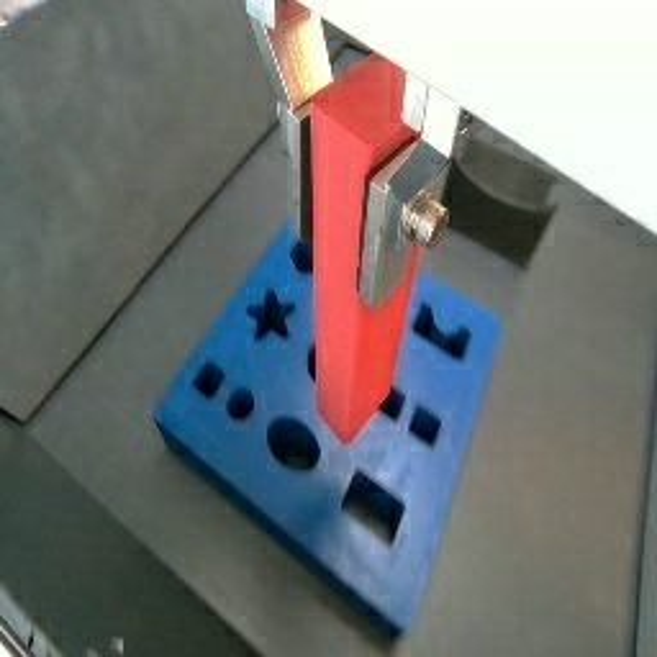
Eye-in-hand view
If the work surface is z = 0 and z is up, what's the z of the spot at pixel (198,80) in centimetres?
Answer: 7.4 cm
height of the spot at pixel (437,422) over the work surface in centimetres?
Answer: 4.5 cm
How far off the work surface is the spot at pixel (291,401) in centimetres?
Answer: 5.0 cm
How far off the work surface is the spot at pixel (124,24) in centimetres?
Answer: 13.0 cm
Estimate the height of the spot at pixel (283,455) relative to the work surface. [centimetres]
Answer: 0.0 cm
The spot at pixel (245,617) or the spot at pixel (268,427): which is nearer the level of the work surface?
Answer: the spot at pixel (245,617)
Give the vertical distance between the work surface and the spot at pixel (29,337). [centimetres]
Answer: 3.5 cm
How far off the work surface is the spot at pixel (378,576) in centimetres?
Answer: 4.9 cm
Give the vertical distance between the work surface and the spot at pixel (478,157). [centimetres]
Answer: 2.4 cm
